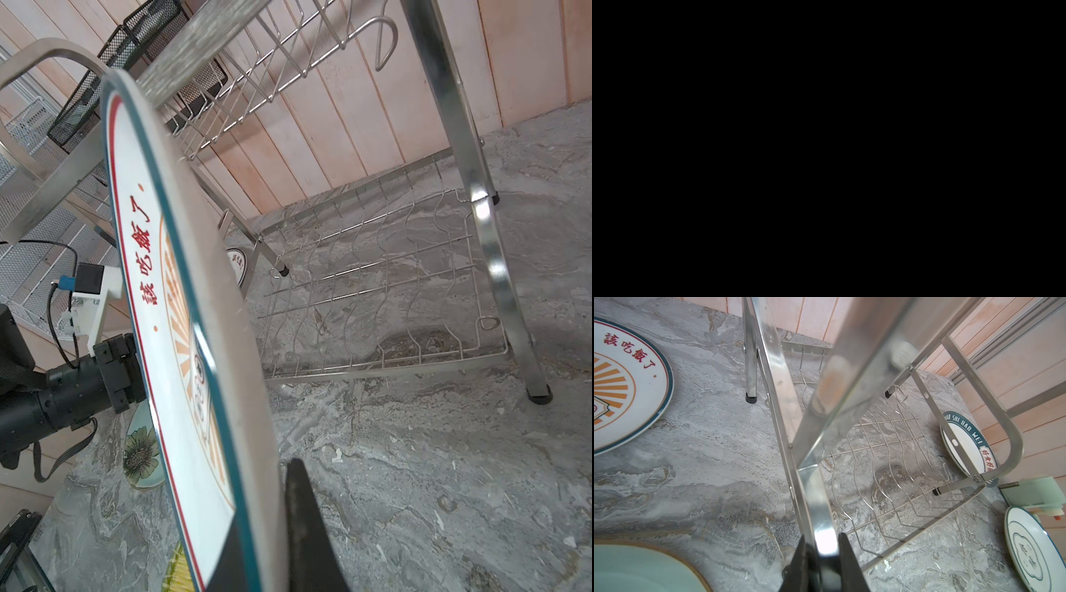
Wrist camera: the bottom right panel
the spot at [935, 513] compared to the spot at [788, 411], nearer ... the spot at [788, 411]
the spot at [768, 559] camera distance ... 18.5 centimetres
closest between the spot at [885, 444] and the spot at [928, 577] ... the spot at [928, 577]
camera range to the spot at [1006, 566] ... 33.2 centimetres
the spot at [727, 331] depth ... 29.2 centimetres
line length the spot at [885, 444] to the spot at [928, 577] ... 21.3 centimetres
